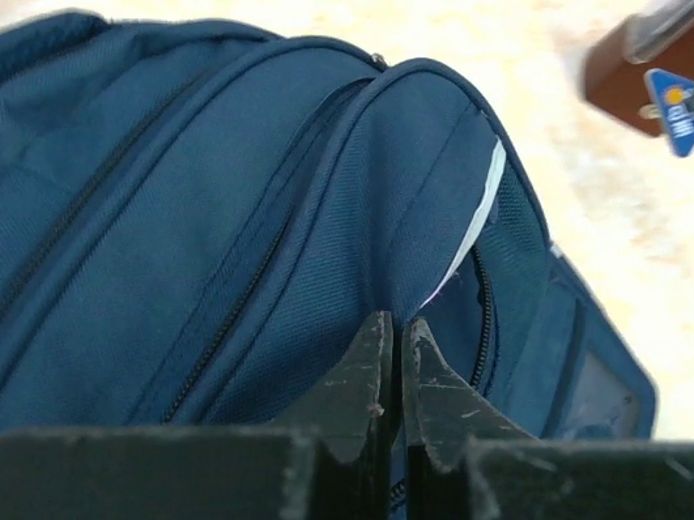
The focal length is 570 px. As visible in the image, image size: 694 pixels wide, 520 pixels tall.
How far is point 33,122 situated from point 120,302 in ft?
0.253

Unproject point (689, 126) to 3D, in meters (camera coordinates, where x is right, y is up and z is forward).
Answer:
(0.185, 0.073, 0.288)

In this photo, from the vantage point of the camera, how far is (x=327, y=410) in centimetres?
8.5

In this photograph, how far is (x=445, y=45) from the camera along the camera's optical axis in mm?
565

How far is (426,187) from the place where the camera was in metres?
0.167

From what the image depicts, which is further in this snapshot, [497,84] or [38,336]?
[497,84]

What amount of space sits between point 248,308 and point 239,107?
0.071 metres

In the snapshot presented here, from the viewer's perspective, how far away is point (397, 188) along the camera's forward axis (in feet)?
0.542

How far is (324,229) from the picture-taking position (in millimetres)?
156

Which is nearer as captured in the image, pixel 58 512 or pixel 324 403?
pixel 58 512

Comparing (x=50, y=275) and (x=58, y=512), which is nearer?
(x=58, y=512)

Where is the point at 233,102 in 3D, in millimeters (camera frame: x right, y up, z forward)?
(-36, 50, 183)

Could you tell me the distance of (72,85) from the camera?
197mm

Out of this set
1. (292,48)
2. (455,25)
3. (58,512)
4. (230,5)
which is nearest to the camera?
(58,512)

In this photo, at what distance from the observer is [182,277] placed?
15.9cm

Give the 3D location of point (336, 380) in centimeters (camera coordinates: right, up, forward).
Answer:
(-0.2, -2.1, 9.7)

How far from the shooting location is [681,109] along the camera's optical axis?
0.940ft

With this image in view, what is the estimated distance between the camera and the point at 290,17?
0.523 meters

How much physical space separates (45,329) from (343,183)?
87mm

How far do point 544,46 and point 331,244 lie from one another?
21.89 inches

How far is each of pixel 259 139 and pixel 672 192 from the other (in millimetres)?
545

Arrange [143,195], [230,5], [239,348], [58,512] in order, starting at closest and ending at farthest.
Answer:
[58,512]
[239,348]
[143,195]
[230,5]

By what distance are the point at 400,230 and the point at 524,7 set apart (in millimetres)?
576
